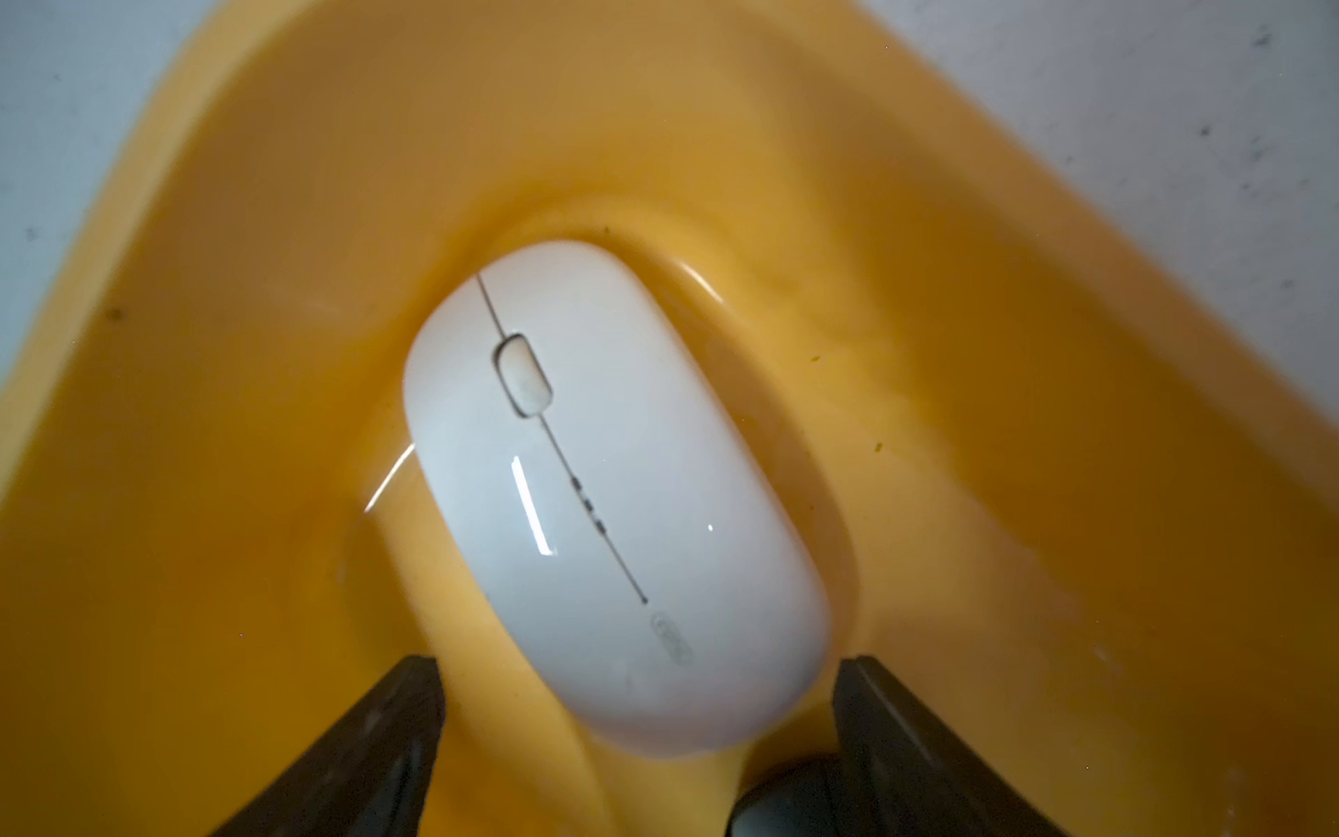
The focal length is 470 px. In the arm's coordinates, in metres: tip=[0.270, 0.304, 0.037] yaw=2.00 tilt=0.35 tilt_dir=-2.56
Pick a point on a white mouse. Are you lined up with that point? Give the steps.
White mouse: at (625, 536)
Going straight down, the gripper lands at: (663, 615)
Offset right in the image ≈ -0.006 m
Offset up in the image ≈ 0.031 m
Image right, in the arm's axes = (cos(yaw), sin(yaw)) = (cos(2.00), sin(2.00)) = (-0.416, 0.909)
Image up, in the arm's axes = (-sin(yaw), cos(yaw)) = (-0.909, -0.416)
Move = offset right · image right + offset up · image up = -0.006 · (-0.416, 0.909) + 0.031 · (-0.909, -0.416) = (-0.026, -0.018) m
New position = tip + move = (0.270, 0.304) + (-0.026, -0.018) = (0.244, 0.286) m
Length of the move = √((-0.026)² + (-0.018)²) = 0.032 m
Lined up (within 0.02 m)? 0.032 ≥ 0.02, so no
